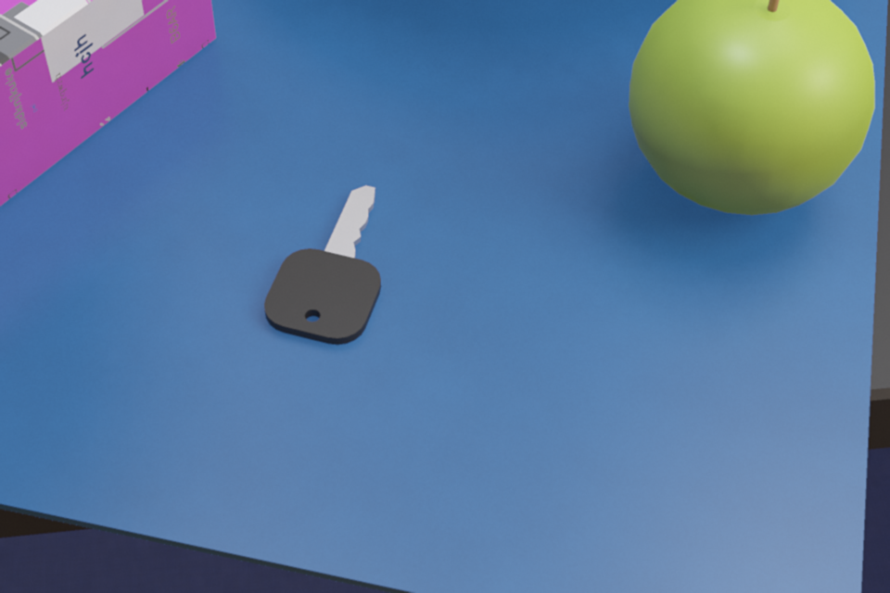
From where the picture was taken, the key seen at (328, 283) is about 0.368 metres away.
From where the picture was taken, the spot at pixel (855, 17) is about 0.443 metres away.
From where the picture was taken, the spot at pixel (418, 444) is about 0.341 metres away.
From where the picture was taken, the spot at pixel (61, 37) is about 0.372 metres away.
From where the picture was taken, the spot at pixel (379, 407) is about 0.347 metres away.
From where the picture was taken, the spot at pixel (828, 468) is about 0.339 metres away.
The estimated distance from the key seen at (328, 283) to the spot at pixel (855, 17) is 0.193 metres.
